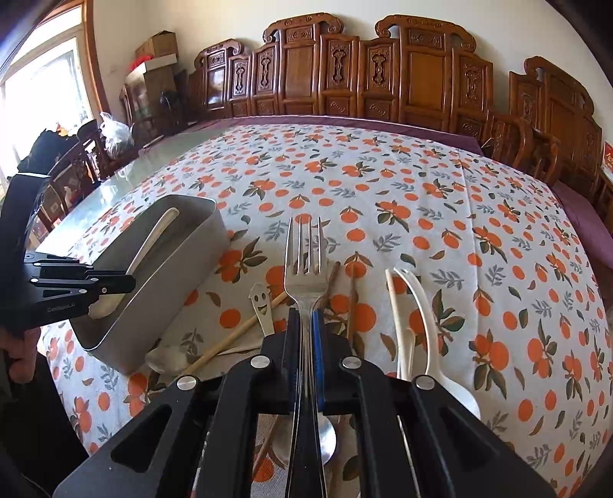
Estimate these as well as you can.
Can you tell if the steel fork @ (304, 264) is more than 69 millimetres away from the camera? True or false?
true
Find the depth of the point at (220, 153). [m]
0.516 metres
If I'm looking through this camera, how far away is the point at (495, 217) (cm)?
26.7 centimetres
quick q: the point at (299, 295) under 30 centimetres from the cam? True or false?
true
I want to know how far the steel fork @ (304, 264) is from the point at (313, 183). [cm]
23.3 centimetres
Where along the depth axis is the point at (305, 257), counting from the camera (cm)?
16.5 centimetres
